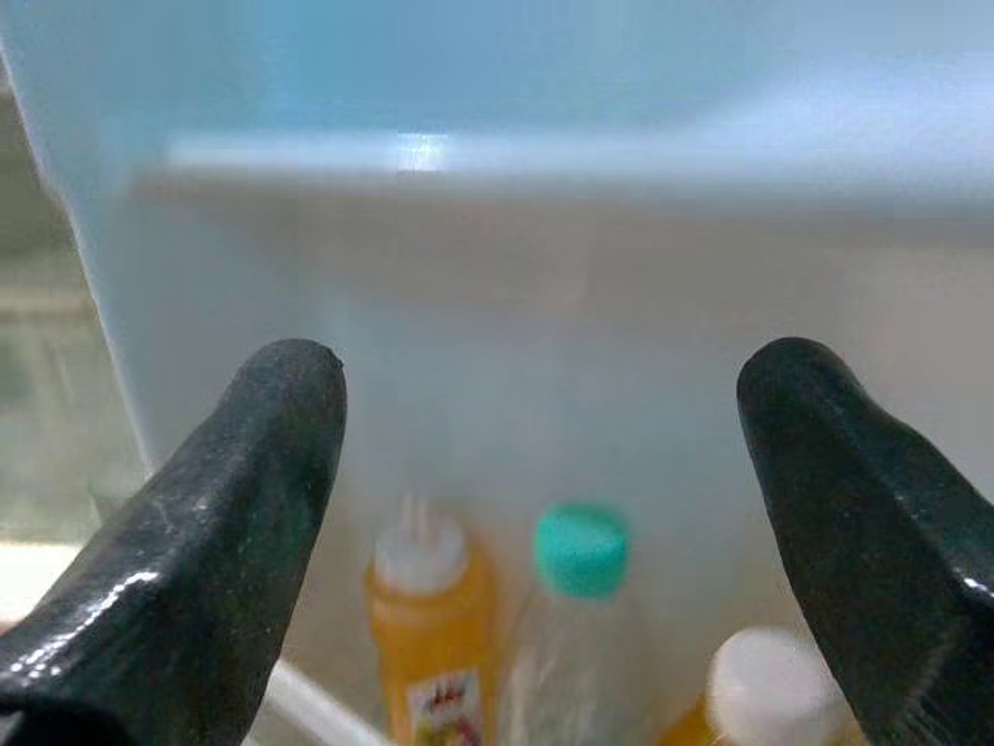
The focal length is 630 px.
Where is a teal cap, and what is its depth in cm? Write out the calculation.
Position in the image: (580, 554)
Edges: (535, 545), (628, 555)
Span in the image = sqrt((628 - 535)**2 + (555 - 545)**2) = 94 px
Physical span ~ 2.6 cm
Depth = focal length * physical span / span in the image = 630 * 2.6 / 94 = 17.4 cm
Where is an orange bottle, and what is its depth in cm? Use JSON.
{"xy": [427, 623], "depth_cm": 23.6}
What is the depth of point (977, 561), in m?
0.057
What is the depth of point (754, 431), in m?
0.096
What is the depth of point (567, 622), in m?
0.190
